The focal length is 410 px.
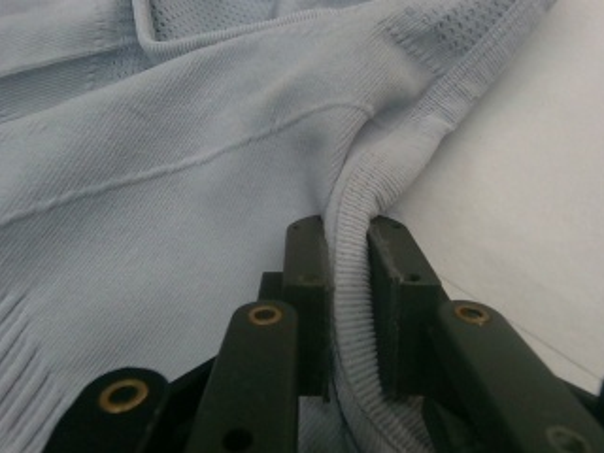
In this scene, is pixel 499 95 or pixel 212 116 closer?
pixel 212 116

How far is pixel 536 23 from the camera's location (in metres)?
0.120

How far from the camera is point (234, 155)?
0.391 feet

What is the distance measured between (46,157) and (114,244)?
0.040 meters

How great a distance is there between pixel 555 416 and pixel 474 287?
81 millimetres

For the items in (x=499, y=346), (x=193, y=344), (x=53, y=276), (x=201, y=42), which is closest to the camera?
(x=499, y=346)

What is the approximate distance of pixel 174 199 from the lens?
4.88 inches

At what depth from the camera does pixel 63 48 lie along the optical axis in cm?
16.1

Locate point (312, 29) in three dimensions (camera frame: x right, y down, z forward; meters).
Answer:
(0.003, -0.061, 0.126)

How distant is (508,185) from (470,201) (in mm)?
14

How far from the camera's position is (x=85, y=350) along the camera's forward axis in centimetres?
10.4

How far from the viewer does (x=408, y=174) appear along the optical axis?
111 mm

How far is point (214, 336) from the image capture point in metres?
0.101

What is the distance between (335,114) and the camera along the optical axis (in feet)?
0.357

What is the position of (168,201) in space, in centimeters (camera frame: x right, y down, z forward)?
(-4.0, -0.8, 12.4)

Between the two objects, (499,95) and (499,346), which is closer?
(499,346)

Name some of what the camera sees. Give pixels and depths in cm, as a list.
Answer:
- ribbed armhole hem [350,255]: 9.0 cm
- fabric [140,170]: 13.0 cm

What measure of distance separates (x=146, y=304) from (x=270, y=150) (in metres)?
0.054
